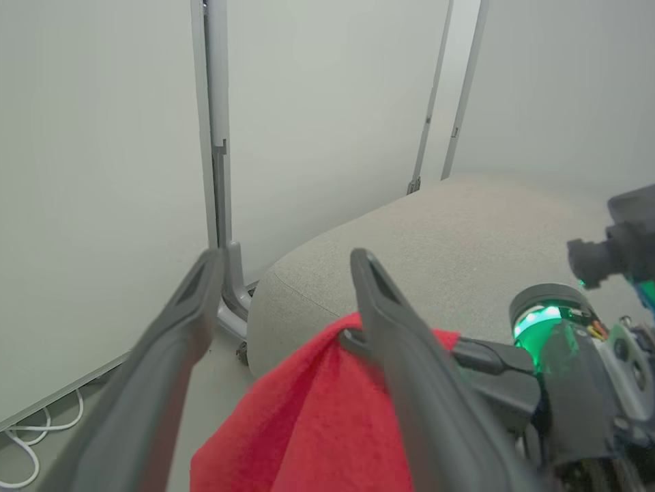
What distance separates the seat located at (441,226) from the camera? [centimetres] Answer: 69.7 cm
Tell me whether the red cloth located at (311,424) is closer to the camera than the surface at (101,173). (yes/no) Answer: Yes
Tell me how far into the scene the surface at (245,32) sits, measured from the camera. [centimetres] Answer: 66.1 cm
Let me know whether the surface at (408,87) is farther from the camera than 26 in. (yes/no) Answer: Yes
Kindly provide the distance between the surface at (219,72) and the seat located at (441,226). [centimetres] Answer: 54.9 cm
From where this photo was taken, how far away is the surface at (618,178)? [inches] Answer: 44.4 in
